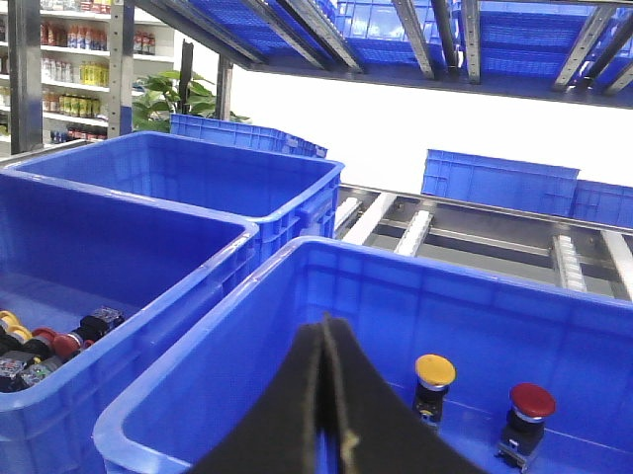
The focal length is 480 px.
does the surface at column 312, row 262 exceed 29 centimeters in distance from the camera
yes
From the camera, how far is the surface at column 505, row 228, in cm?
92.6 centimeters
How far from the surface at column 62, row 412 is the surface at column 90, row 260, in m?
0.349 meters
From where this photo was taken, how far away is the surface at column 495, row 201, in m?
1.064 meters
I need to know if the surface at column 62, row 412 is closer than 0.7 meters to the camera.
yes
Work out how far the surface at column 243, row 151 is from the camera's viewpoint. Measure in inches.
31.6 inches
